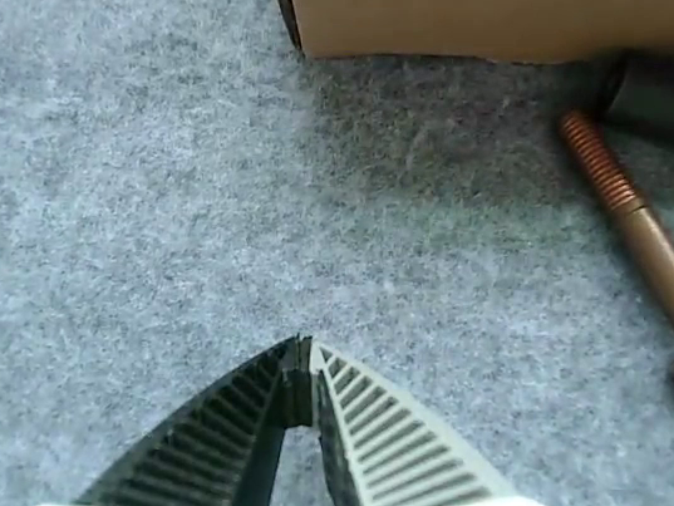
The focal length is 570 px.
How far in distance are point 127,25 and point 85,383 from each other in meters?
0.09

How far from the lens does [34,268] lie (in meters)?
0.14

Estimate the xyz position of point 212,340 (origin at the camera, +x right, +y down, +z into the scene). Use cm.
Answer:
(-3.0, 2.1, 13.6)

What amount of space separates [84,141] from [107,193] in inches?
0.61

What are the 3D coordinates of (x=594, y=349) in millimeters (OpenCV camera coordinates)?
(60, 23, 134)

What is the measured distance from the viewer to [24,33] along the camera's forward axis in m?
0.15

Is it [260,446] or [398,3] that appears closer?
[260,446]

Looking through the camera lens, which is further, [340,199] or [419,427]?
[340,199]

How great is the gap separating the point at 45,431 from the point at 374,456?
0.09 m

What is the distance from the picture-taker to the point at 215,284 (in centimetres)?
13.8

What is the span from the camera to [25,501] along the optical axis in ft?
0.43

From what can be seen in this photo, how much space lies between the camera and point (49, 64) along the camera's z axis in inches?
5.86

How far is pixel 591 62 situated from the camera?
5.77 inches

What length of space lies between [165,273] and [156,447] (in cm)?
5.7

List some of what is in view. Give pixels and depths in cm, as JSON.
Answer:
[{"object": "desk", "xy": [119, 156], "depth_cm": 14.4}]

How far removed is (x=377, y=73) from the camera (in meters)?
0.15

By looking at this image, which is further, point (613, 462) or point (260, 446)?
point (613, 462)

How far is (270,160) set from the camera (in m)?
0.14
